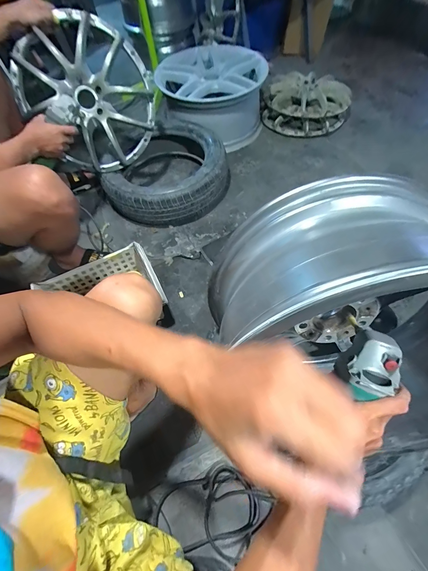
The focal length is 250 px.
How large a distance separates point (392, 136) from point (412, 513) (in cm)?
152.8

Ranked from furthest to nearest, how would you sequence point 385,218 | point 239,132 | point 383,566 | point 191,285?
point 239,132, point 191,285, point 383,566, point 385,218

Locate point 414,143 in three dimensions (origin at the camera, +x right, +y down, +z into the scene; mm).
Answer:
(983, -696, 1247)

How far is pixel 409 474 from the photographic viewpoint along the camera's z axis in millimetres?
499

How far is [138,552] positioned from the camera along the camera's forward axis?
36.7 cm

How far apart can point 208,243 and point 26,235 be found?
576 mm

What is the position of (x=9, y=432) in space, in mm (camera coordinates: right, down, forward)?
(-223, 160, 278)

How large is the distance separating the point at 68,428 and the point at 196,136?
1.16 metres

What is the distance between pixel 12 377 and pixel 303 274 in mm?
409

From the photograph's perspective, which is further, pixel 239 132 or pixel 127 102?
pixel 127 102

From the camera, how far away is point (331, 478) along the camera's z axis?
0.15 meters

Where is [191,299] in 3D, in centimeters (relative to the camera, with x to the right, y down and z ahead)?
(-7.7, 4.7, 86.7)

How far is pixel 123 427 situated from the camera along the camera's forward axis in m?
0.43

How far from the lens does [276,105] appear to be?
128.9 cm

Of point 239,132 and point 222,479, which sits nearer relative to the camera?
point 222,479

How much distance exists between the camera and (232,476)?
23.77 inches

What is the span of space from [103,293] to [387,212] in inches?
15.83

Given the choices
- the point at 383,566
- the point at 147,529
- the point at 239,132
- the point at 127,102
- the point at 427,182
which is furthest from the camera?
the point at 127,102

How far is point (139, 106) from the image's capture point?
1.58m

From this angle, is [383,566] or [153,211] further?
[153,211]

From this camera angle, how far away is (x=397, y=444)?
1.625 ft

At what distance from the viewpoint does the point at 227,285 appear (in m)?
0.47

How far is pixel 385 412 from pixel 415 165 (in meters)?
1.28
